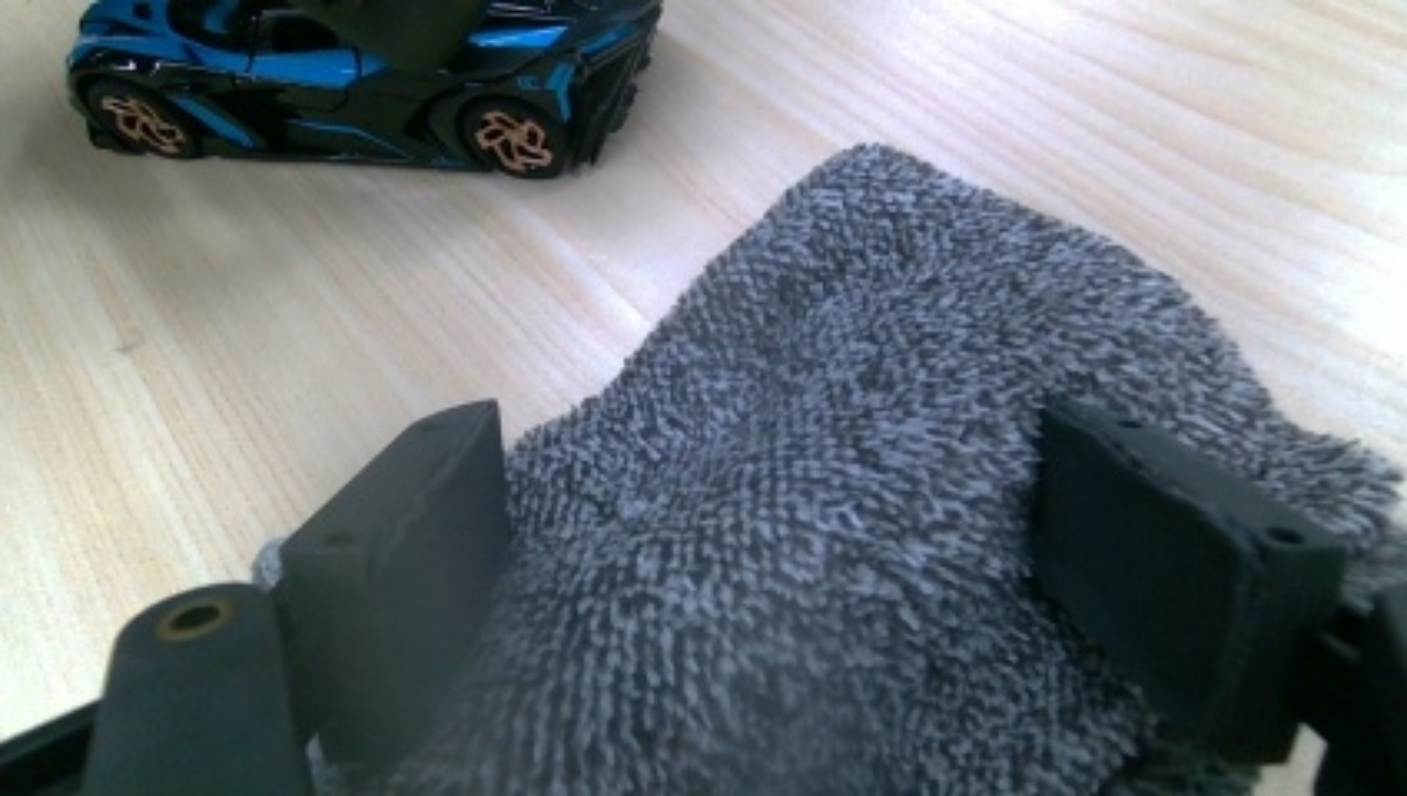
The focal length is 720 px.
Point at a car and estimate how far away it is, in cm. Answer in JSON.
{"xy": [356, 77], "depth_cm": 14.6}
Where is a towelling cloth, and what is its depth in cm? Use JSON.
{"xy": [864, 499], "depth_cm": 7.6}
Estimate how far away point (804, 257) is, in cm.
10.2
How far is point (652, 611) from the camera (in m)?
0.07
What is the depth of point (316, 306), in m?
0.15
